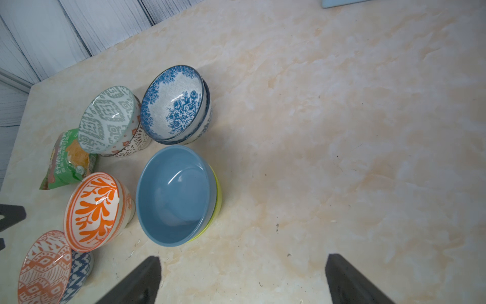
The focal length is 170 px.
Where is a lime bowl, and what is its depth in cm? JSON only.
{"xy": [218, 200], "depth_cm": 22.6}
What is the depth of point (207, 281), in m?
0.241
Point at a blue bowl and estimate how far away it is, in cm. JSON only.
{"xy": [173, 194], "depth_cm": 25.6}
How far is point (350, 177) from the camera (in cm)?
22.1
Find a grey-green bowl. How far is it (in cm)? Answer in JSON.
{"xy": [108, 118], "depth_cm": 31.8}
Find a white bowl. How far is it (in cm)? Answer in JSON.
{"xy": [134, 144], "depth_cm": 29.2}
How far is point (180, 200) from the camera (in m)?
0.256
